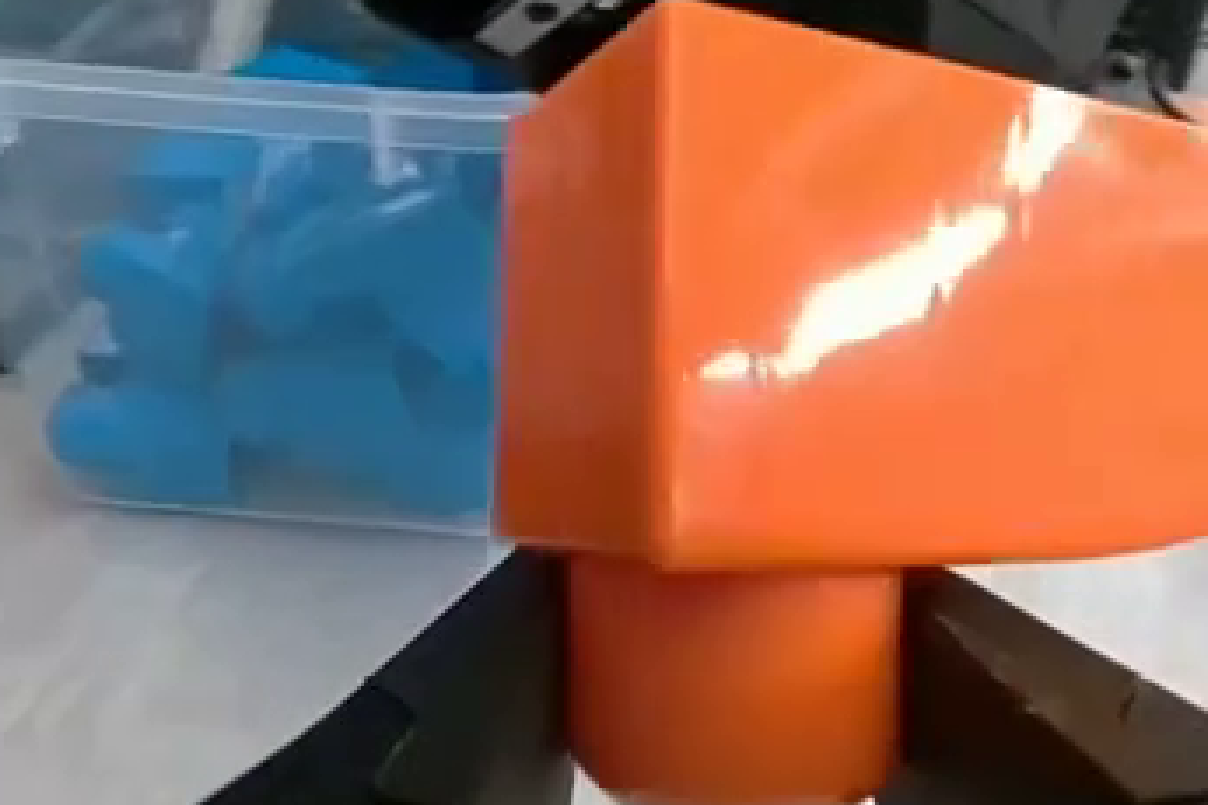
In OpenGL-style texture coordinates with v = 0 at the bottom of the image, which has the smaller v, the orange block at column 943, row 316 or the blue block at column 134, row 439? the blue block
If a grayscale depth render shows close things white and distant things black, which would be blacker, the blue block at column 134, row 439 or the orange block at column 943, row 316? the blue block
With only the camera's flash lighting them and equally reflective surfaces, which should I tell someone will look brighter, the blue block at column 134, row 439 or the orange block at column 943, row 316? the orange block
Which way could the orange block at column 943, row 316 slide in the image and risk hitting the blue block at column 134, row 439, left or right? left
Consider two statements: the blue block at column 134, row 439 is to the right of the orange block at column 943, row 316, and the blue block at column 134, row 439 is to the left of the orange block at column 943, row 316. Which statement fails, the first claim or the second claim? the first claim
